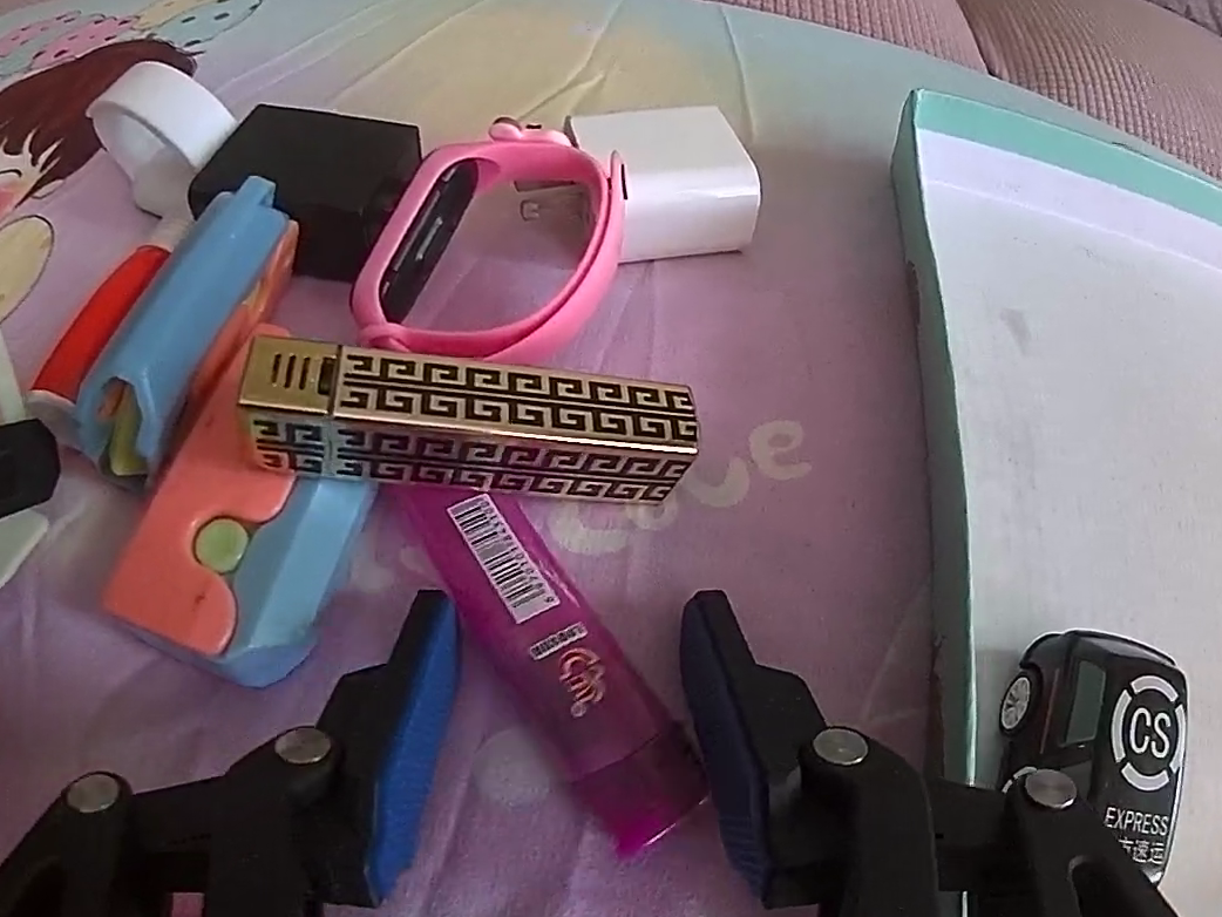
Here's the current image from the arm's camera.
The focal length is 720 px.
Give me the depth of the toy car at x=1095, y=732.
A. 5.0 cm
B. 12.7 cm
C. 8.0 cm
C
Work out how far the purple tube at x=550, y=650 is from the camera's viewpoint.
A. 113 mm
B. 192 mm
A
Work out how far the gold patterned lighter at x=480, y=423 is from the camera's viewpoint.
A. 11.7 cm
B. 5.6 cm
A
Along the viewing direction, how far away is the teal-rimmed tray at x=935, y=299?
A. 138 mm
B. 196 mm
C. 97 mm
A
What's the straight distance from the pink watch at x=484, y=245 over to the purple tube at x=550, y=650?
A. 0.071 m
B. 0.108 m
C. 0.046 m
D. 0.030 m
B
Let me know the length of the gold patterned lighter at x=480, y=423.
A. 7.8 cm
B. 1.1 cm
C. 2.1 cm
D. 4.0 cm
A
